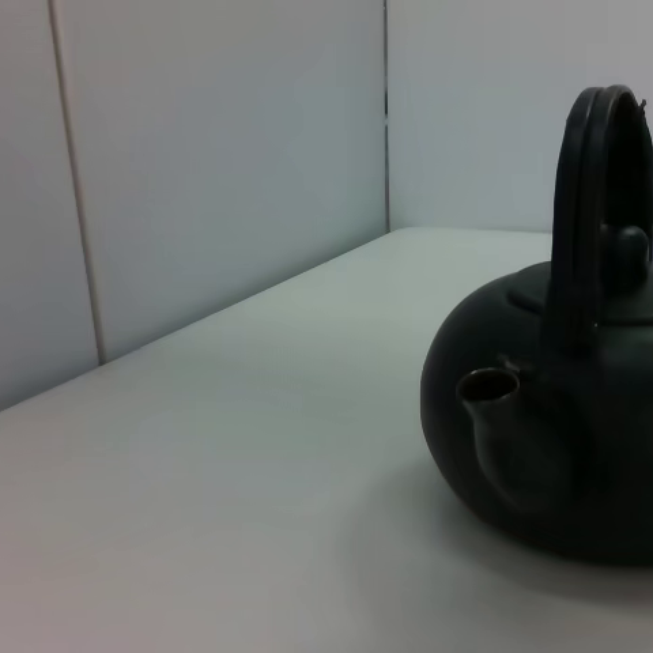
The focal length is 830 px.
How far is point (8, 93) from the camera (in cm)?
42.6
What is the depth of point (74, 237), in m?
0.48
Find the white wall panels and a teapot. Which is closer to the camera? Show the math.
White wall panels: pixel (142, 178), depth ~ 51.5 cm
Teapot: pixel (589, 410), depth ~ 25.0 cm
Comparison: 25.0 < 51.5
Answer: teapot
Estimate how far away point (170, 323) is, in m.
0.56
